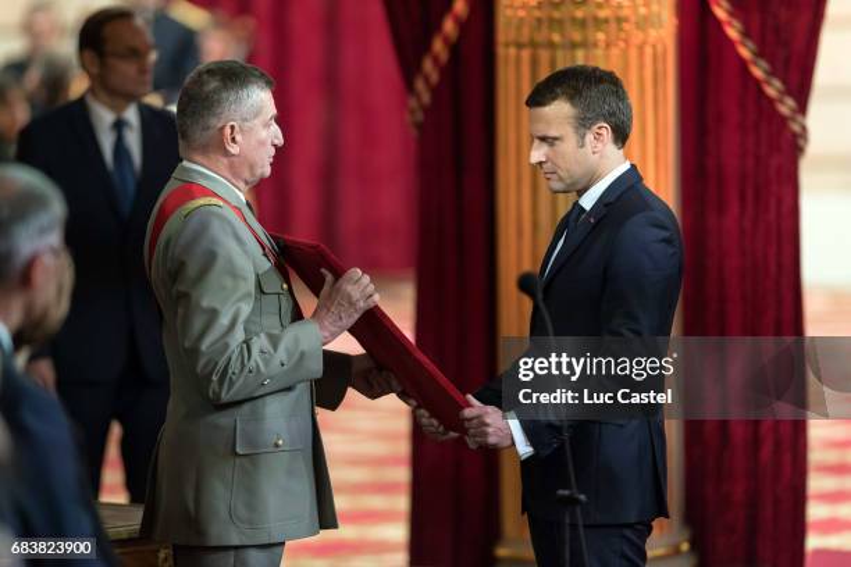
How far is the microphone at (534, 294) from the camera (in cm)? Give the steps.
Opposite edges: (525, 271), (545, 336)
True size across the line of sight ≈ 12.5 cm
Apparent size = √((545 − 525)² + (336 − 271)²) = 68 px
Focal length ≈ 3370 px
Distance = focal length × true size ÷ apparent size = 3370 × 12.5 ÷ 68 = 619.5 cm
